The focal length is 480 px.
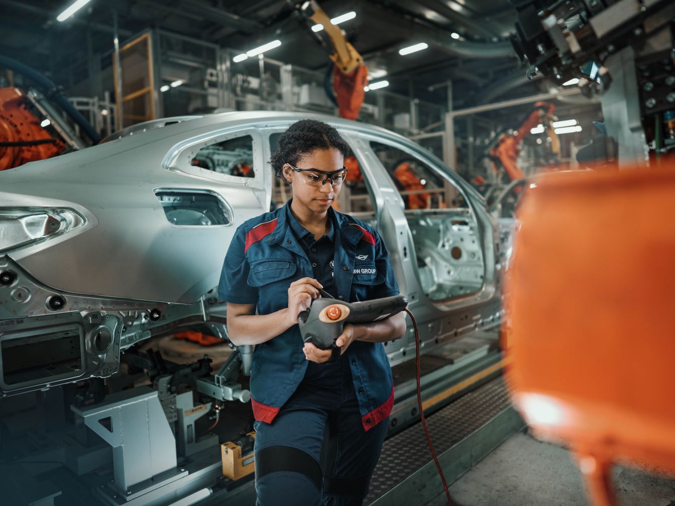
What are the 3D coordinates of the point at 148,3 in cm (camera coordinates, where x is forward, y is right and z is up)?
(858, -343, 453)

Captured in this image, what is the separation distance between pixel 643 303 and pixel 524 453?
241cm

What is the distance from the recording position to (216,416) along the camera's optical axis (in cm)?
268

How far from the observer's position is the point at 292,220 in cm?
159

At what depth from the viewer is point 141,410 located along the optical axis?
6.89 feet

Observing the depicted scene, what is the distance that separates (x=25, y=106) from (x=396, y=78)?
11.0 m

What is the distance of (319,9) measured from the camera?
6.58 meters

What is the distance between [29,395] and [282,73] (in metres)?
8.17

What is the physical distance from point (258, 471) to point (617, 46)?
281cm

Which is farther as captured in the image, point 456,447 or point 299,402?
point 456,447

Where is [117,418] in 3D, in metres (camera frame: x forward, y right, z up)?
(2.03, -0.95, -0.71)

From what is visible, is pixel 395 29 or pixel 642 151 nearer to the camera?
pixel 642 151

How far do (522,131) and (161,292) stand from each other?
1034 cm

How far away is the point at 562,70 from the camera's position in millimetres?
2945

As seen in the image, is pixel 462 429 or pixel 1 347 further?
pixel 462 429

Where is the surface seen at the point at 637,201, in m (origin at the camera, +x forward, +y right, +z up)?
(0.91, 0.57, 0.10)

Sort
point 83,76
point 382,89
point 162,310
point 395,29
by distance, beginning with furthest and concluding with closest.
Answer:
point 382,89 > point 83,76 > point 395,29 > point 162,310

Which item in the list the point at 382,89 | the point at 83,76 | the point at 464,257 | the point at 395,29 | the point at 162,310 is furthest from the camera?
the point at 382,89

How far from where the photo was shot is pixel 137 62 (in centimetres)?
914

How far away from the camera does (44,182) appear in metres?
1.76

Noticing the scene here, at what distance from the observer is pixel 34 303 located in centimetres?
162

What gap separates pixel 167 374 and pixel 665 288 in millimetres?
2321

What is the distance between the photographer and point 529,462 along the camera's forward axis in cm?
282
